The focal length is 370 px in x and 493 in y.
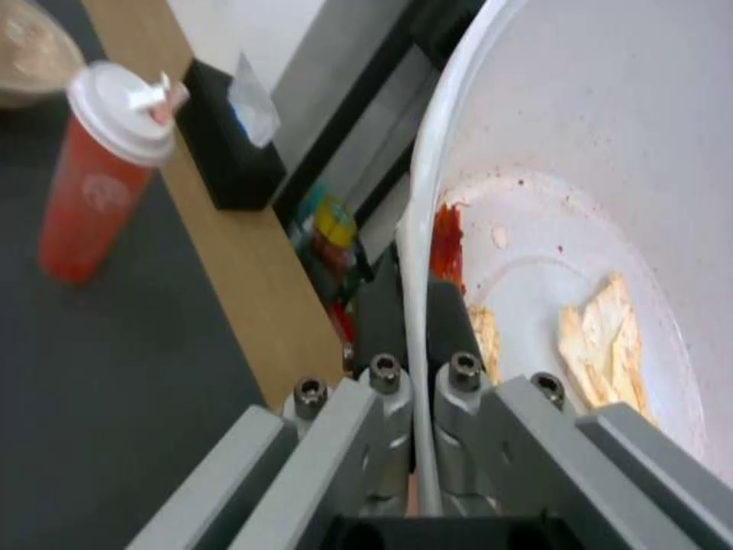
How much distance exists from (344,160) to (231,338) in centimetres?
60.8

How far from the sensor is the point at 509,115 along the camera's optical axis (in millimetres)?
177

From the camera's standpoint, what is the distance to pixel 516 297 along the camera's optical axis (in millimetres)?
186

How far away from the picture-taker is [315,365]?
0.698 m

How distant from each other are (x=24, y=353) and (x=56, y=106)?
1.038 feet

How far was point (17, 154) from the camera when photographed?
1.559ft

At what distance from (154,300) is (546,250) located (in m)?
0.515

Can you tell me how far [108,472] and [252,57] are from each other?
2.208 ft

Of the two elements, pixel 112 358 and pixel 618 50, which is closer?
pixel 618 50

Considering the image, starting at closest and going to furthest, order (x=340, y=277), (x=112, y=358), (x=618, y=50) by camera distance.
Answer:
(x=618, y=50)
(x=112, y=358)
(x=340, y=277)

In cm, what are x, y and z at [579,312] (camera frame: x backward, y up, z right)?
(-19.0, -1.5, 11.0)

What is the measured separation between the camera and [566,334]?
0.184 metres

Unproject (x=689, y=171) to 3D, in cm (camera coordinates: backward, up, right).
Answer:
(-18.2, 3.8, 16.0)

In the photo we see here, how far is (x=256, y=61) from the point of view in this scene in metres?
0.814

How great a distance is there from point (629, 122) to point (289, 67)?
0.736 meters

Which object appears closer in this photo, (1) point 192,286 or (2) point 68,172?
(2) point 68,172

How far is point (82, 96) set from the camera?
1.127ft

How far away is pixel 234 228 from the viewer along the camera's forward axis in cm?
71.2

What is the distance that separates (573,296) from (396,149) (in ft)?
3.699

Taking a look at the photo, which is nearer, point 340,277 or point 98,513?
point 98,513

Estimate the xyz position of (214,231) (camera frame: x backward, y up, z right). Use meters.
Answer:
(-0.669, 0.056, -0.276)

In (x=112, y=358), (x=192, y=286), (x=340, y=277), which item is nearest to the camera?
(x=112, y=358)

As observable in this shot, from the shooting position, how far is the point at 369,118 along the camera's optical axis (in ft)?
3.294
